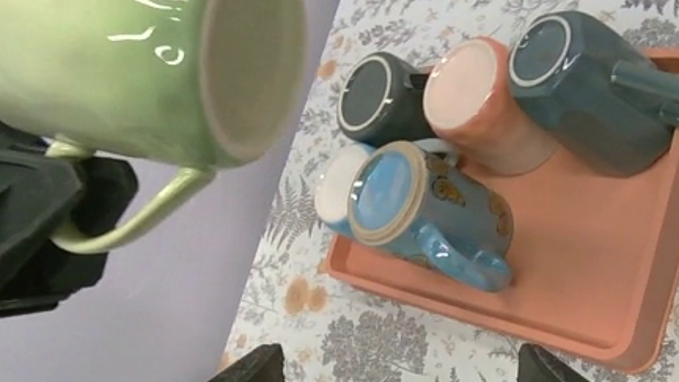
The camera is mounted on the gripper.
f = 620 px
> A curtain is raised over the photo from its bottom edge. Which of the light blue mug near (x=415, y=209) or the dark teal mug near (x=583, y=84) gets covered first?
the light blue mug
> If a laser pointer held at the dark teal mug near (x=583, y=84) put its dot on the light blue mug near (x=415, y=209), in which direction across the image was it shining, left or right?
left
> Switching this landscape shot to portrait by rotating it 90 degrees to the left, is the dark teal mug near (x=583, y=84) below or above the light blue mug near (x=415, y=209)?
above
